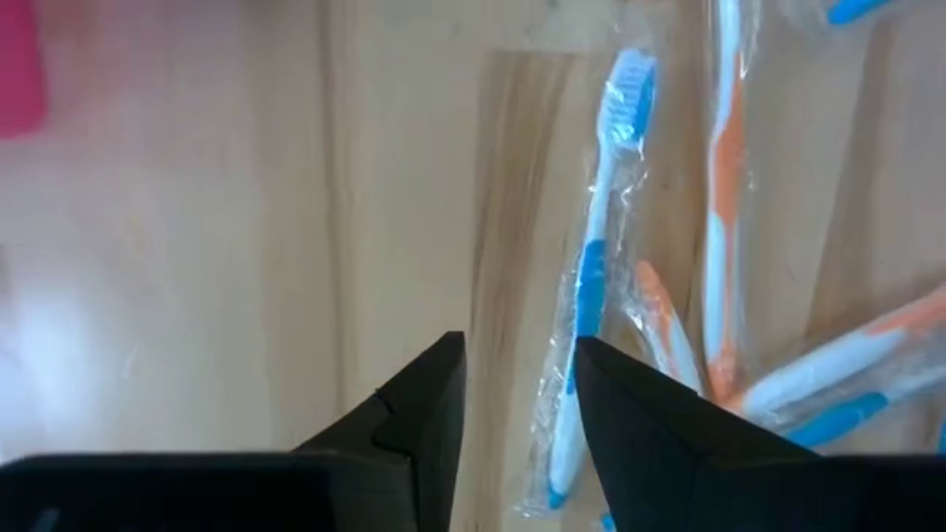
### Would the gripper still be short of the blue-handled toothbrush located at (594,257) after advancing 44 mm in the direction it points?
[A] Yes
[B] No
A

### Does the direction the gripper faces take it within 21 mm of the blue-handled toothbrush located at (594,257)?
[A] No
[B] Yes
A

